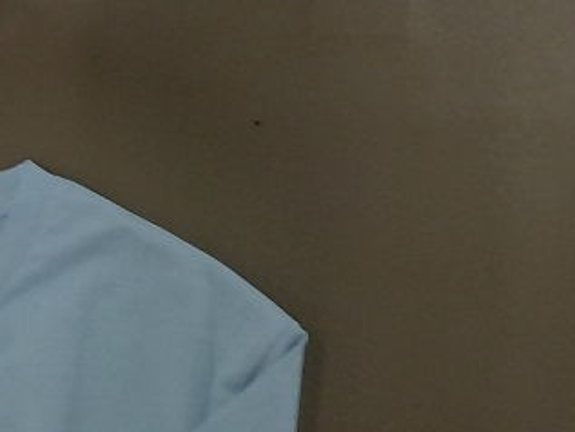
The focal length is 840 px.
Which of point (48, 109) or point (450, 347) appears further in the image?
point (48, 109)

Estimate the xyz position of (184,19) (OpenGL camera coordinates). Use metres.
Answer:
(-0.057, 0.108, -0.457)

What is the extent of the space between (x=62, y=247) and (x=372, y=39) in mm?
194

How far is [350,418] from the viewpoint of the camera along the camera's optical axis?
400mm

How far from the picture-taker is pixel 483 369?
1.297 ft

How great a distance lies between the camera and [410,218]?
1.364 ft

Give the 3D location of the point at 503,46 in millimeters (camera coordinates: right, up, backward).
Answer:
(112, 88, -427)

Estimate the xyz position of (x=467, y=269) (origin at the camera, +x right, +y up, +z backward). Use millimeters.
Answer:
(87, -26, -406)

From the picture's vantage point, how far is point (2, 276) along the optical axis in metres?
0.441

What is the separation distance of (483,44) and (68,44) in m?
0.226

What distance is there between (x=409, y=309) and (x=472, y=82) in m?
0.121

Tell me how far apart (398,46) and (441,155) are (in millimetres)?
64

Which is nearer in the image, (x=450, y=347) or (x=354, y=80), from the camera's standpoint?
(x=450, y=347)

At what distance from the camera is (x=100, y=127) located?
0.451 metres

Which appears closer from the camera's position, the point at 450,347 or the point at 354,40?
the point at 450,347

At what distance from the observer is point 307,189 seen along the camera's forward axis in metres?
0.427

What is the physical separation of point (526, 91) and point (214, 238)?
0.176 meters

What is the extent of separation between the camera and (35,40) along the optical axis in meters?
0.467

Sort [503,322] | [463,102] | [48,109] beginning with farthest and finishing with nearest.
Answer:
1. [48,109]
2. [463,102]
3. [503,322]

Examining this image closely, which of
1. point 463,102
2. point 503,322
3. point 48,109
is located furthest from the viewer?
point 48,109

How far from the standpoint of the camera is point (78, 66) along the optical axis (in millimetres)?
460

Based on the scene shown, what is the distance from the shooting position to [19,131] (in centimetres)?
45.8

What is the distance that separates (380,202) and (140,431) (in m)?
0.160
